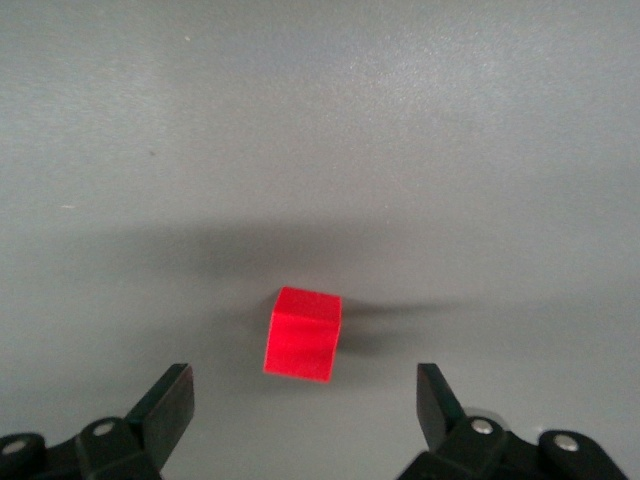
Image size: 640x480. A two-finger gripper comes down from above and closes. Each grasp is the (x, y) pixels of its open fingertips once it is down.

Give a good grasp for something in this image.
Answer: [[256, 315], [353, 331]]

